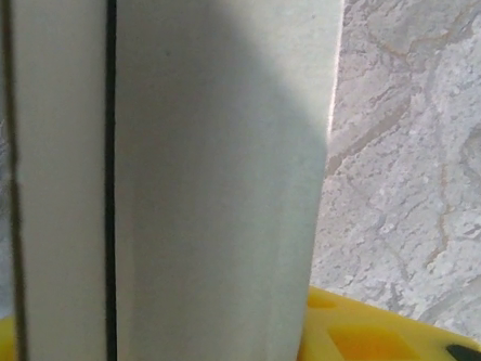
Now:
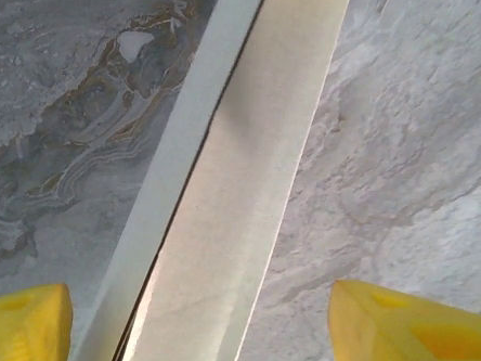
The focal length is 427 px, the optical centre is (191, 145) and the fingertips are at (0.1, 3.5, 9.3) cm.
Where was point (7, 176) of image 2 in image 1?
out of view
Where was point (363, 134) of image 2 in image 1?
out of view
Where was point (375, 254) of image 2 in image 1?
[428, 87]
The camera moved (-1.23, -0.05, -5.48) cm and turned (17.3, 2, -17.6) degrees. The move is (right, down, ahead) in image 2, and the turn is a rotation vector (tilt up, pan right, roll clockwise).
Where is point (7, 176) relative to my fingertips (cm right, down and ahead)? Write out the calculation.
In image 1: out of view, so can't triangulate
Depth: about 25.0 cm
Right of the camera = (x - centre x) * depth / focal length = (7 - 191) * 25.0 / 427 = -10.8 cm
Down from the camera = (y - centre y) * depth / focal length = (176 - 145) * 25.0 / 427 = 1.8 cm
Offset = (right, down, depth) - fingertips = (-10.8, 1.8, 25.0) - (0.1, 3.5, 9.3) = (-10.9, -1.7, 15.7) cm
Between the fingers? no
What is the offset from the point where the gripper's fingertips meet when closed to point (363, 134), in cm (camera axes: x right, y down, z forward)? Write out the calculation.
In image 1: out of view, so can't triangulate
Depth: about 23.4 cm
Right of the camera = (x - centre x) * depth / focal length = (363 - 191) * 23.4 / 427 = 9.4 cm
Down from the camera = (y - centre y) * depth / focal length = (134 - 145) * 23.4 / 427 = -0.6 cm
Offset = (right, down, depth) - fingertips = (9.4, -0.6, 23.4) - (0.1, 3.5, 9.3) = (9.3, -4.1, 14.1) cm
Between the fingers? no
